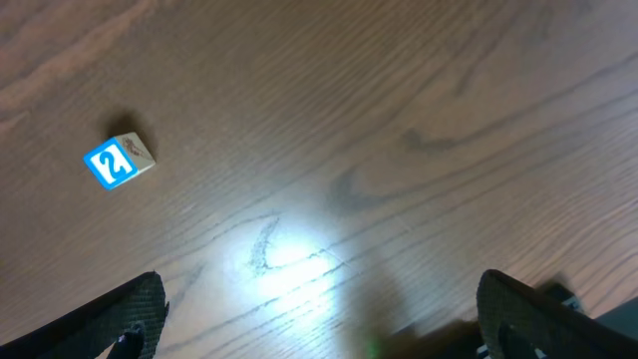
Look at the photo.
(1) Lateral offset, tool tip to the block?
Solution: 14.4 centimetres to the left
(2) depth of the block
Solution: about 23.2 centimetres
